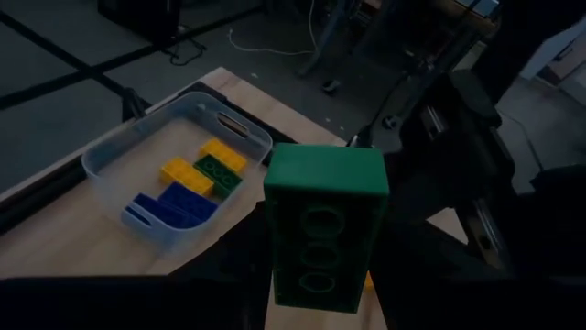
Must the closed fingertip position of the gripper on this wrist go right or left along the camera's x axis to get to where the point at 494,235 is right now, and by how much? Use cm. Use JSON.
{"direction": "right", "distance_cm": 9.0}

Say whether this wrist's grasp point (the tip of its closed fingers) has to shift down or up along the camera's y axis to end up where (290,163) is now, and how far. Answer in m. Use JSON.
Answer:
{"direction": "up", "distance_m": 0.020}

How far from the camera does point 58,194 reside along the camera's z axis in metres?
0.330

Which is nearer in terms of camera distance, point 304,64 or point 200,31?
point 200,31

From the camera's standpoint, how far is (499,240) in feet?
0.477

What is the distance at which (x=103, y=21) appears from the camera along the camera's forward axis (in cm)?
200.5

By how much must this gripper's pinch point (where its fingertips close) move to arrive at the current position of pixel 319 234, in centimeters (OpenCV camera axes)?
(-0.3, 0.0, -2.4)

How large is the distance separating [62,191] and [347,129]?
6.679 feet

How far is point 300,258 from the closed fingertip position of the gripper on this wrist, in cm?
2.0

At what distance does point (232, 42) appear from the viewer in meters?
2.445

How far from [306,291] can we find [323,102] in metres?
2.333

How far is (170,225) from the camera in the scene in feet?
1.093

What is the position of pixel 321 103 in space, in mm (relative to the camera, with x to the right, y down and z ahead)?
(212, -509, 2343)

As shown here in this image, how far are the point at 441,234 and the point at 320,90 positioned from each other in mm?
2091

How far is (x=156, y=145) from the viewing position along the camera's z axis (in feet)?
1.412

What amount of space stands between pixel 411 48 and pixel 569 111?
3555mm

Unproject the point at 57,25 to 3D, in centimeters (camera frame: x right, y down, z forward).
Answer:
(-146.7, -87.9, 181.0)

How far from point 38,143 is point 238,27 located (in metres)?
1.903

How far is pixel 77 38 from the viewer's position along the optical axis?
1.798 m

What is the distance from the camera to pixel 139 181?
384 millimetres

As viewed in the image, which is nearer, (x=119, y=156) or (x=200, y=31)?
(x=119, y=156)

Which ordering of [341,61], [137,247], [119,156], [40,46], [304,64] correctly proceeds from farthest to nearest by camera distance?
[341,61] → [304,64] → [40,46] → [119,156] → [137,247]

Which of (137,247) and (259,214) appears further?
(137,247)

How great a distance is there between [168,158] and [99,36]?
2003mm

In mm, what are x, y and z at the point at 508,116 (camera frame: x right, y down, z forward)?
(2722, -648, 3739)

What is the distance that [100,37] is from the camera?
189.1 cm

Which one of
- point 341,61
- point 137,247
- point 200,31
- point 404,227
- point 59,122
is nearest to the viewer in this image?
point 404,227
